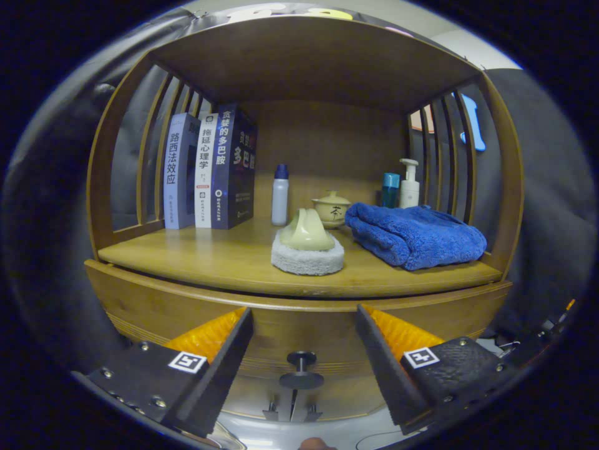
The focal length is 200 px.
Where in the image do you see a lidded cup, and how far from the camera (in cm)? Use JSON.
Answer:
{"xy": [332, 209], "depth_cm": 37.2}

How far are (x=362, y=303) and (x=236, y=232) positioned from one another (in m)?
0.24

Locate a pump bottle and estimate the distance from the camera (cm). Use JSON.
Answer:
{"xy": [409, 185], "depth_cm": 38.4}

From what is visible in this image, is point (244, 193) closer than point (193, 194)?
No

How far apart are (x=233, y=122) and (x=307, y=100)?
25.5cm

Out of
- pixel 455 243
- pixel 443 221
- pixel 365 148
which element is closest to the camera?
pixel 455 243

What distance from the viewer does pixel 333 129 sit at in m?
0.46

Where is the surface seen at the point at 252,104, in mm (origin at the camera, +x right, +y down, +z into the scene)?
(-128, -372, 446)

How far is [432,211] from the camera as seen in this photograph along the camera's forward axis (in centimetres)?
29.6

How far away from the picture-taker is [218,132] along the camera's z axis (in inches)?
12.06

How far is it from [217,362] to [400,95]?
568mm

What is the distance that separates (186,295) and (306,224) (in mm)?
131

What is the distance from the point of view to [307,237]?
187 mm

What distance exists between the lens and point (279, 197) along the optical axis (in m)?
0.38

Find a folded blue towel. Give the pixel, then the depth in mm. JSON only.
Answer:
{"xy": [415, 234], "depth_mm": 185}

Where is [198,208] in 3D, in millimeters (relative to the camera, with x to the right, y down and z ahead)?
(-182, -35, 334)

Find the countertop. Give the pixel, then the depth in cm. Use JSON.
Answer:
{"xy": [224, 259], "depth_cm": 20.3}

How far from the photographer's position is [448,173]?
317mm

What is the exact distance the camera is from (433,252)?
17.7cm

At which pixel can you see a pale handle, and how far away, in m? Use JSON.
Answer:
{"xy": [307, 237], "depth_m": 0.187}

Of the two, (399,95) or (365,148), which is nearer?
(399,95)

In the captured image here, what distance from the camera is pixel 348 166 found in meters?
0.47
